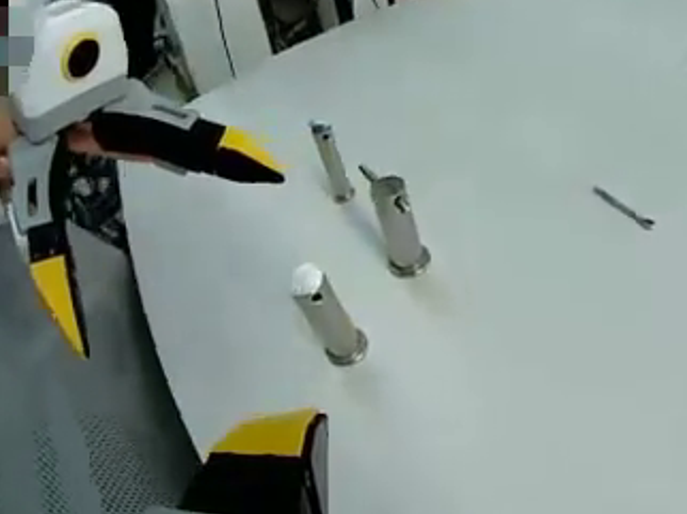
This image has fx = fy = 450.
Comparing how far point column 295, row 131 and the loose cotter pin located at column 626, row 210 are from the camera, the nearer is the loose cotter pin located at column 626, row 210.
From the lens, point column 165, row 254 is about 37.2 cm away.
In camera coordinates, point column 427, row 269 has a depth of 27.9 cm.
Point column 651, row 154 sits 28.4 cm from the camera.
